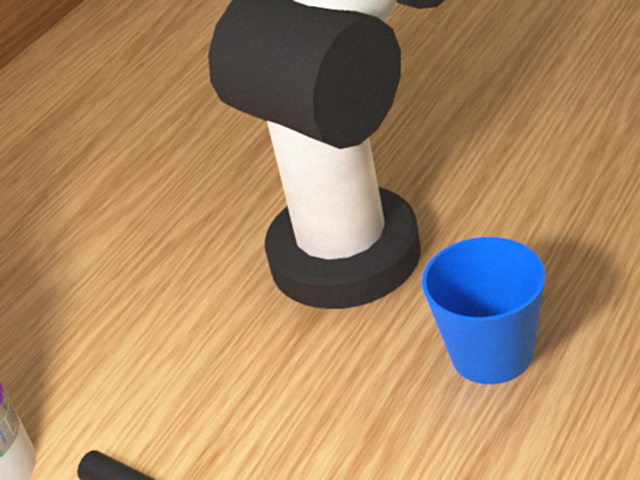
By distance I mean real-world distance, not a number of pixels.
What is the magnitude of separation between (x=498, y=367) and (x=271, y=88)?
0.265 metres

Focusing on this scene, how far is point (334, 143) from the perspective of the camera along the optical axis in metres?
0.889

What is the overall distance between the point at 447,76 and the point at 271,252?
0.331 metres

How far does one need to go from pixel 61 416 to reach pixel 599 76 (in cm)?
61.3

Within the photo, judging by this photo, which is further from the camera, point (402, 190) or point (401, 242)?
point (402, 190)

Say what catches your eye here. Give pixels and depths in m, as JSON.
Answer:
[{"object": "cup", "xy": [486, 292], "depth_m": 0.934}]

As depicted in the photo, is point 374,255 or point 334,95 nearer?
point 334,95

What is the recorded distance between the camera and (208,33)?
138.7 cm

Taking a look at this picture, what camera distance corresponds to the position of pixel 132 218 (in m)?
1.143

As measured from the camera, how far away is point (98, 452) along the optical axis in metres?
0.894

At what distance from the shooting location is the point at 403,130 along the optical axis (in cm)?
117.6

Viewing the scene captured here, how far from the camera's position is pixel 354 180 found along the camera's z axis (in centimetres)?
95.1

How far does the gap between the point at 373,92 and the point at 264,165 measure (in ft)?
0.940

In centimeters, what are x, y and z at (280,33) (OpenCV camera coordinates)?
(-2.9, -15.0, 87.5)

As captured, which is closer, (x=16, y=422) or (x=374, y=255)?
(x=16, y=422)

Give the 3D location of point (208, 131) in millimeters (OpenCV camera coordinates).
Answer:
(-114, -111, 1233)

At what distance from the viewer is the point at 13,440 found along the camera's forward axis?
892 millimetres

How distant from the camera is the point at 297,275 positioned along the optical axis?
0.988 m
